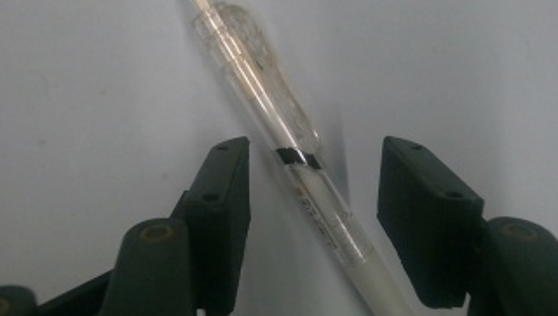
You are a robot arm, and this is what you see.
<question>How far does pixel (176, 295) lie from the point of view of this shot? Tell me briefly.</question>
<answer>Relative to the camera, pixel (176, 295) sits at a depth of 0.052 meters.</answer>
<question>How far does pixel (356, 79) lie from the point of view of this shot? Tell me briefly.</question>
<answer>Relative to the camera, pixel (356, 79) sits at a depth of 0.119 meters.</answer>
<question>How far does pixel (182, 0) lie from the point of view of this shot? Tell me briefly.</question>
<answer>Relative to the camera, pixel (182, 0) sits at a depth of 0.108 meters.</answer>
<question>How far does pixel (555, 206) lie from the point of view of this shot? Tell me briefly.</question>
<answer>Relative to the camera, pixel (555, 206) sits at a depth of 0.136 meters.</answer>
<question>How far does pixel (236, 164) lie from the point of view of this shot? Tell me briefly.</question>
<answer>Relative to the camera, pixel (236, 164) sits at a depth of 0.081 meters.</answer>
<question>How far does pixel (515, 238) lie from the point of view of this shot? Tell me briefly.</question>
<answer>Relative to the camera, pixel (515, 238) sits at a depth of 0.063 meters.</answer>
